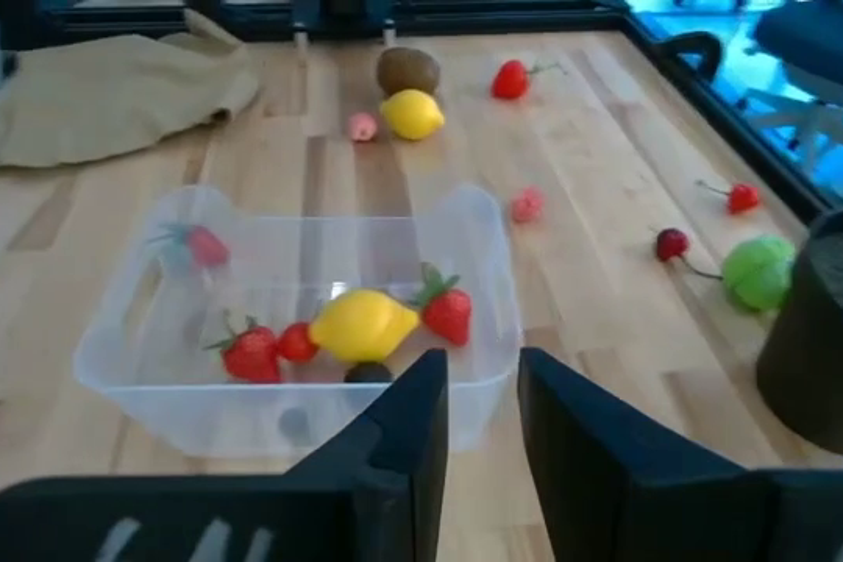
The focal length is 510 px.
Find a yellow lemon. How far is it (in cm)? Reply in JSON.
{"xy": [364, 322], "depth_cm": 29.0}
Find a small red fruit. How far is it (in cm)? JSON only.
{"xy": [295, 345], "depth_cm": 29.9}
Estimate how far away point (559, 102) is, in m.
0.552
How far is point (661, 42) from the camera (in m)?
0.621
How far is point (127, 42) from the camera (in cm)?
57.0
